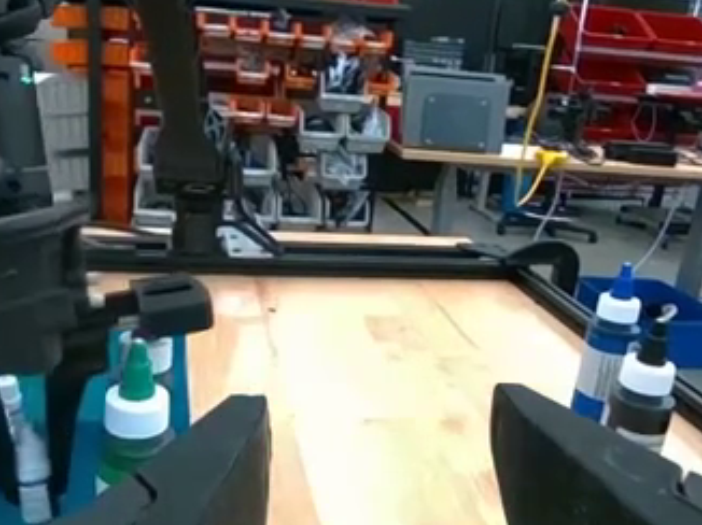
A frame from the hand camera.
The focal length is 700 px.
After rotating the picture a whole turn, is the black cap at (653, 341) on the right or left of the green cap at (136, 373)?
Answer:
right
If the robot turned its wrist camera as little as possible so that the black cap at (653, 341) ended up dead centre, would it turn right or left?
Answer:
right
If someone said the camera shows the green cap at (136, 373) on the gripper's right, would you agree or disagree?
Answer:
disagree
